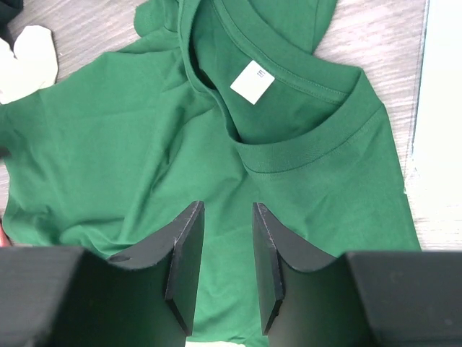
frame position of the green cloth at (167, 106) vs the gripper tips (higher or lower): higher
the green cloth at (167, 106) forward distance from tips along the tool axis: 6 inches
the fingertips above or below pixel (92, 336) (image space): above
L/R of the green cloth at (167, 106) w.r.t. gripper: left
